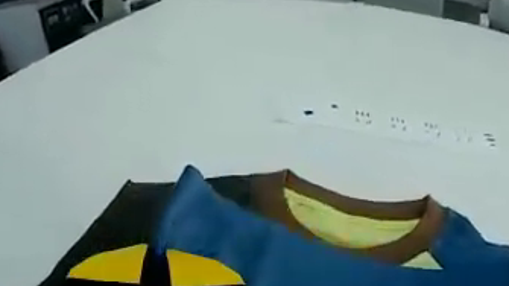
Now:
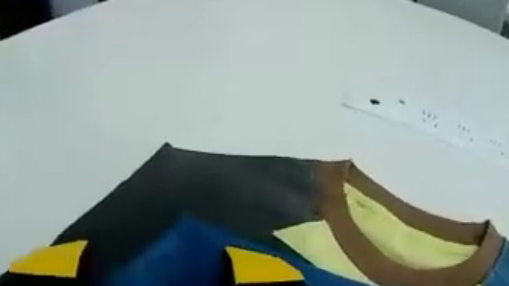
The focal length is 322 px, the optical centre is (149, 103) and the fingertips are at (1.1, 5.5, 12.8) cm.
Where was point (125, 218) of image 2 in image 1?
[102, 249]
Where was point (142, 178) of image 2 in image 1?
[112, 214]
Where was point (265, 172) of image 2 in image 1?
[215, 191]
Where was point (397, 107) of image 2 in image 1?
[330, 112]
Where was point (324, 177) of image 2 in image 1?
[265, 187]
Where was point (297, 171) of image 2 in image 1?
[241, 186]
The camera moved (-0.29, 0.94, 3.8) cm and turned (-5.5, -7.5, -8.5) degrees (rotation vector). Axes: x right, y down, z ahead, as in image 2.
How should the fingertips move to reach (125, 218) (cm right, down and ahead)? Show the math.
Match in image 1: (102, 249)
Lens distortion: too large to triangulate
Depth by eye: about 16.5 cm
Right of the camera: about -1.3 cm
Down from the camera: about 6.2 cm
From the fingertips = (right, down, depth) - fingertips = (-1.3, 6.2, 16.5) - (1.1, 5.5, 12.8) = (-2.4, 0.7, 3.7) cm
If I closed now, would that point be between the fingertips? no
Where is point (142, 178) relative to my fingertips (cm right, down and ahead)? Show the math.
Match in image 1: (112, 214)
Lens distortion: small
Without the rotation = (112, 214) rotated by (5.5, 7.5, 8.5) degrees = (141, 176)
Shift in y = 176 - 178 = -2 px, too small to triangulate
Depth by eye: about 19.1 cm
Right of the camera: about -0.4 cm
Down from the camera: about 4.6 cm
From the fingertips = (right, down, depth) - fingertips = (-0.4, 4.6, 19.1) - (1.1, 5.5, 12.8) = (-1.5, -0.9, 6.3) cm
If I closed now, would that point be between the fingertips? no
